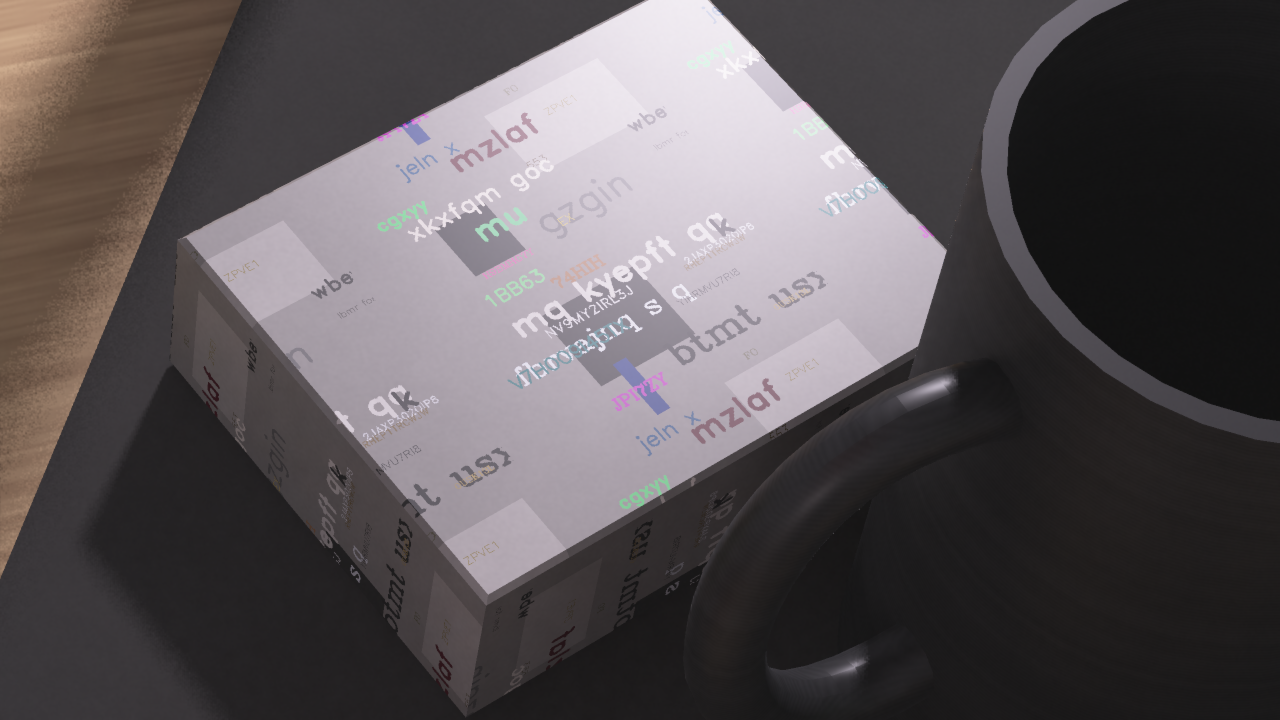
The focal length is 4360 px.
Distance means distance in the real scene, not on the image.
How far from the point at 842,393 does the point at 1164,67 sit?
6.7 centimetres

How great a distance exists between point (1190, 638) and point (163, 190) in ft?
0.57

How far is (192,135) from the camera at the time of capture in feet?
2.02

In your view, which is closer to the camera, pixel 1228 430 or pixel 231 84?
pixel 1228 430

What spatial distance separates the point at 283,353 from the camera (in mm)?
562

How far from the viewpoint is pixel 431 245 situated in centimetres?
57.5

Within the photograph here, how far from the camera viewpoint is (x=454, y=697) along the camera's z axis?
1.856 ft

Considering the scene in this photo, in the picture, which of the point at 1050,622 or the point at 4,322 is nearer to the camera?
the point at 1050,622

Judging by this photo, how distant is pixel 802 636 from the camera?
0.58 meters

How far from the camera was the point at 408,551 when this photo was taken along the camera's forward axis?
1.825 ft

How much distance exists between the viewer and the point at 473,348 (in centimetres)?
56.6

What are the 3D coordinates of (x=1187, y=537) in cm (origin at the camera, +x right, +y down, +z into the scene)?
(6.2, 2.0, 49.8)

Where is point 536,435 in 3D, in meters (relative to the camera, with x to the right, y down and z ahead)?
(-0.013, 0.010, 0.559)

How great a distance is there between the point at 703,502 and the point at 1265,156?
0.09 meters

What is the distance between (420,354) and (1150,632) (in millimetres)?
107

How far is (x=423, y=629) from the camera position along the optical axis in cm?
56.4

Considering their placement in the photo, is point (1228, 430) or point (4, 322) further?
point (4, 322)
